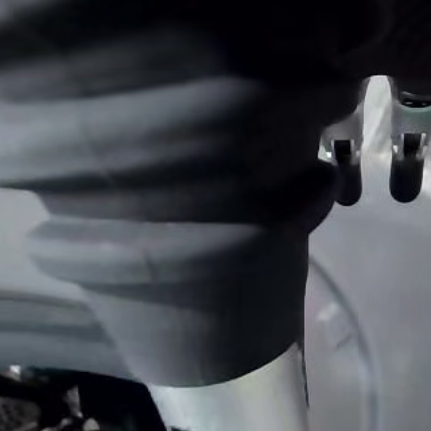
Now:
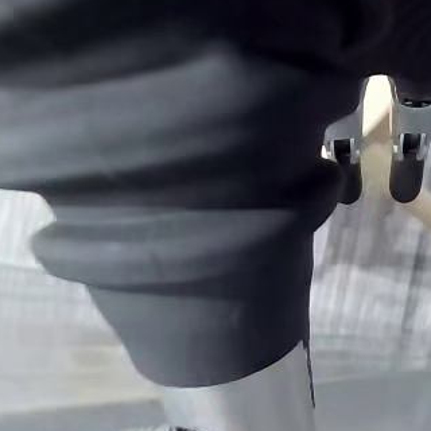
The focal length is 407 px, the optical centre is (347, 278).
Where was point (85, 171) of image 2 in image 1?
on the gripper
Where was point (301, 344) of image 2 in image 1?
on the gripper
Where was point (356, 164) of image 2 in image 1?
on the gripper
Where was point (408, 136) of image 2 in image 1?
on the gripper
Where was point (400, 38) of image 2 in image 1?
on the gripper
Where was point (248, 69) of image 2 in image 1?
on the gripper
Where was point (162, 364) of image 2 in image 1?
on the gripper
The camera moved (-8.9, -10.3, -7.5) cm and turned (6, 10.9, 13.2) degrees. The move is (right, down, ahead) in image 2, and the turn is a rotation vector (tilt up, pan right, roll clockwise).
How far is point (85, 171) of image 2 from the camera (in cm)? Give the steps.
In image 1: it moves with the camera, so can't triangulate
Depth: about 4.7 cm
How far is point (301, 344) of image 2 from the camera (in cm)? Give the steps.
In image 1: it moves with the camera, so can't triangulate
Depth: about 7.1 cm
